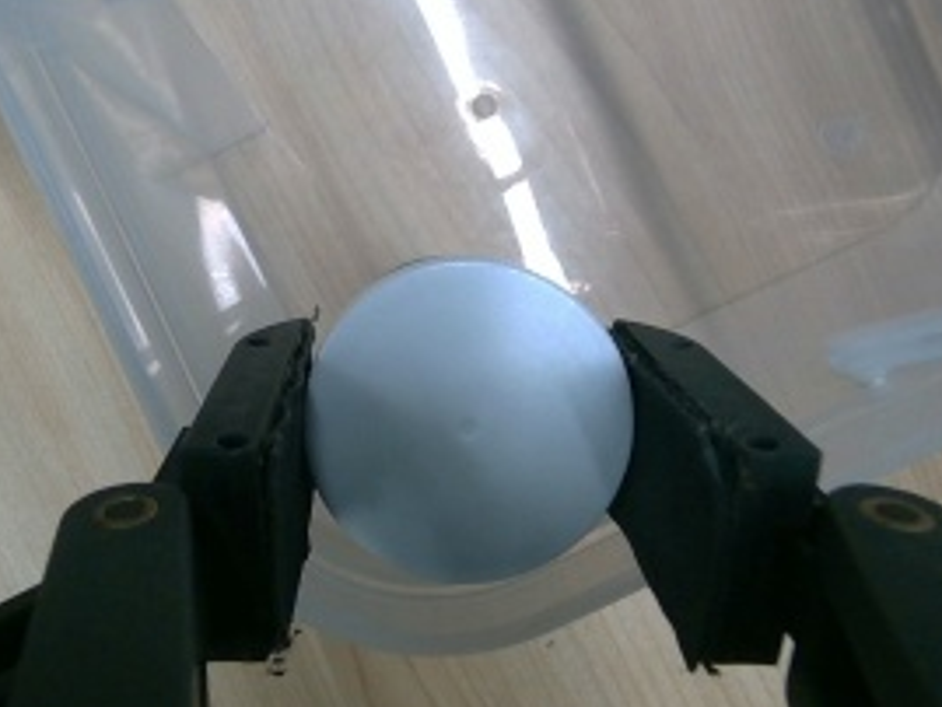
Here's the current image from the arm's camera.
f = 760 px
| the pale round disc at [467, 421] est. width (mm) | 37 |
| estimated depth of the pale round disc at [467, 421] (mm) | 85 |
